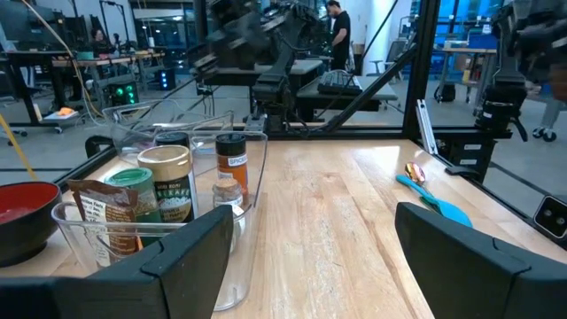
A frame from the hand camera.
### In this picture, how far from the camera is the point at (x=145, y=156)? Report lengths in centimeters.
32.5 centimeters

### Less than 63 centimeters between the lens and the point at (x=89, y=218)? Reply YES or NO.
YES

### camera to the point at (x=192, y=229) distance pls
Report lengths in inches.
3.2 inches

